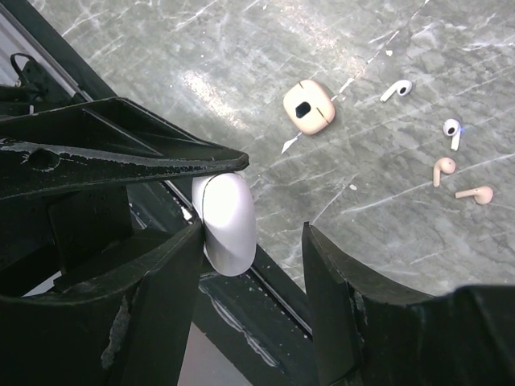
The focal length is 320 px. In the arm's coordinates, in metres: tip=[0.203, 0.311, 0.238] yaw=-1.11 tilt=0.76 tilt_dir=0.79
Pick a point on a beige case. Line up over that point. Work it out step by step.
Beige case: pixel (308, 106)
Where the gripper would land: (254, 228)
Offset right in the picture ≈ -0.009 m (measured in the arm's xy plane; from this camera angle, the point appears right of the landing spot)
Offset up in the picture ≈ 0.074 m
Picture right, in the arm's axes = (cos(yaw), sin(yaw)) = (cos(-1.11), sin(-1.11)) = (0.445, -0.896)
Picture up, in the arm's axes = (-sin(yaw), cos(yaw)) = (0.896, 0.445)
Move = offset right · picture right + offset up · picture up = -0.009 · (0.445, -0.896) + 0.074 · (0.896, 0.445) = (0.062, 0.041) m
Goal = tip + move = (0.203, 0.311) + (0.062, 0.041) = (0.265, 0.352) m
Length of the move = √(0.062² + 0.041²) = 0.074 m
Lined up to begin with (within 0.02 m)? 0.074 ≥ 0.02, so no
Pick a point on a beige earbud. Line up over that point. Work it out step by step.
Beige earbud: pixel (446, 165)
Where the gripper would land: (254, 228)
Offset right in the picture ≈ 0.127 m
Offset up in the picture ≈ 0.015 m
Picture right, in the arm's axes = (cos(yaw), sin(yaw)) = (cos(-1.11), sin(-1.11)) = (0.445, -0.896)
Picture up, in the arm's axes = (-sin(yaw), cos(yaw)) = (0.896, 0.445)
Move = offset right · picture right + offset up · picture up = 0.127 · (0.445, -0.896) + 0.015 · (0.896, 0.445) = (0.070, -0.107) m
Goal = tip + move = (0.203, 0.311) + (0.070, -0.107) = (0.273, 0.204) m
Length of the move = √(0.070² + (-0.107)²) = 0.128 m
Lined up to begin with (within 0.02 m)? 0.128 ≥ 0.02, so no
